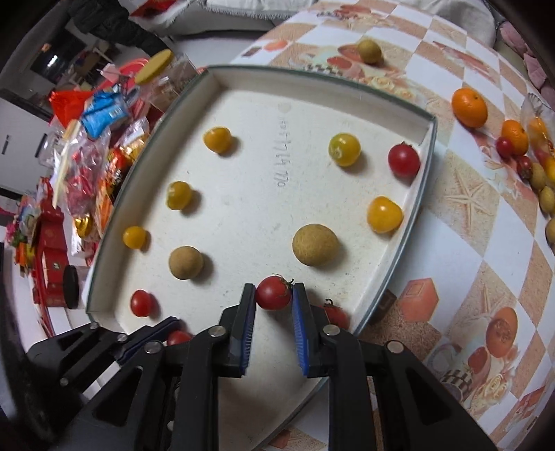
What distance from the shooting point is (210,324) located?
0.475 feet

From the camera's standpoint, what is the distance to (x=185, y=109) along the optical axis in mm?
164

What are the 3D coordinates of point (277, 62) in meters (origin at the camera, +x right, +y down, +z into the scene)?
(0.005, -0.191, 0.177)

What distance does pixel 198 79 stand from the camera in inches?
6.19

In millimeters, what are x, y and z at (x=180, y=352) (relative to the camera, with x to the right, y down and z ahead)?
(-37, 46, 70)

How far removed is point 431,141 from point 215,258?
0.566ft

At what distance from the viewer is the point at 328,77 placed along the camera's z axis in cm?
11.9

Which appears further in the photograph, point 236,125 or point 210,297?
point 236,125

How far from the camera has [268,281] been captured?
11.6 cm

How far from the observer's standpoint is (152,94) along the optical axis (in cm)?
33.9

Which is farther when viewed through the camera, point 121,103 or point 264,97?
point 121,103

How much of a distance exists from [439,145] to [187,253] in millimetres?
212

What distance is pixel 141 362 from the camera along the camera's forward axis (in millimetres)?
55

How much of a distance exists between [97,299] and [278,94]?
10.59 inches

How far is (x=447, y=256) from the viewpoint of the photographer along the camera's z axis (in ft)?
0.361

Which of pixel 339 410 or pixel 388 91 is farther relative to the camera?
pixel 388 91

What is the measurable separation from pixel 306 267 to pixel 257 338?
0.059m

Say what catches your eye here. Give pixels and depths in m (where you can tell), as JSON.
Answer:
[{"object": "checked tablecloth", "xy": [461, 215]}, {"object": "large longan", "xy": [315, 244], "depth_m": 0.113}, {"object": "stemmed red tomato", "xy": [273, 292], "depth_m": 0.112}]
